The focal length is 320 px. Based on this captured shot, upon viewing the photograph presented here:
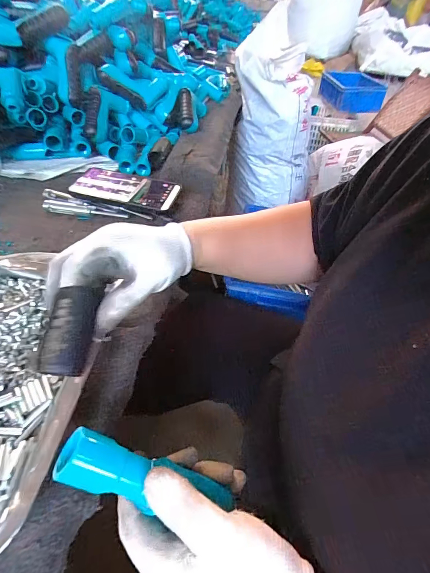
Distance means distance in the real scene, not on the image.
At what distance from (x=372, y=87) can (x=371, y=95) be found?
0.12 m

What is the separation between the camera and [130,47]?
69.8cm

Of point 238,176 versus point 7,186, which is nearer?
point 7,186

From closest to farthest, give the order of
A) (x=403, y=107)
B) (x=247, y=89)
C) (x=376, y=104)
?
(x=247, y=89) < (x=403, y=107) < (x=376, y=104)

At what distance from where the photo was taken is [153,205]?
0.48 metres

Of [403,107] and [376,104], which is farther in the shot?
[376,104]

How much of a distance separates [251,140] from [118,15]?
0.45 metres

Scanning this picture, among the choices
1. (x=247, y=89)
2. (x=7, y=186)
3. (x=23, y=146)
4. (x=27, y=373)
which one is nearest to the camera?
(x=27, y=373)

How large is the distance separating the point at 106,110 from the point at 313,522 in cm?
71.9

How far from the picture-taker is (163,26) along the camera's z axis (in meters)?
0.82

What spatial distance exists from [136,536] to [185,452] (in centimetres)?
5.5

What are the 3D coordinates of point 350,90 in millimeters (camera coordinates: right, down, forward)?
(942, -1367, 2101)

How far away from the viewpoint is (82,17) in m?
0.69

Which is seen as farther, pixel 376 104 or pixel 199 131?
pixel 376 104

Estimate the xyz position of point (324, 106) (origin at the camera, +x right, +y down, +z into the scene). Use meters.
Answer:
(0.817, -1.348, 2.270)

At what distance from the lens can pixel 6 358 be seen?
1.027ft

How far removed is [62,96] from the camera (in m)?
0.63

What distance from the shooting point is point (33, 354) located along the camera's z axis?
0.32 meters

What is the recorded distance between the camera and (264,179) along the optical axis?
103.2 centimetres

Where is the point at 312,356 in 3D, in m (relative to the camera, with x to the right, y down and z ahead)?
(0.087, 0.062, 0.284)

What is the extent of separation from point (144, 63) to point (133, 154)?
0.28 meters

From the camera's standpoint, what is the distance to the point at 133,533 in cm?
21.2

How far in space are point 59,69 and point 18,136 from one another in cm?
16.2
